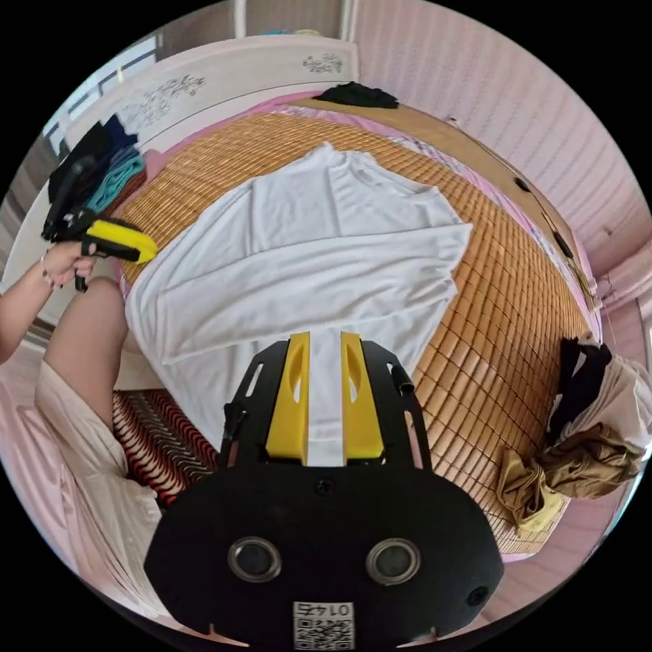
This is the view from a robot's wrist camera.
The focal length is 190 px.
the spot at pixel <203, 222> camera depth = 0.34 m.
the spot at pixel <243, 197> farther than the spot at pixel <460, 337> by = 0.07 m.
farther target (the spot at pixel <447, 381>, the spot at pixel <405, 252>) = The spot at pixel <405, 252>.
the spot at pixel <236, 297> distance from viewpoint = 0.29 m.
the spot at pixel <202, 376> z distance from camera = 0.25 m.
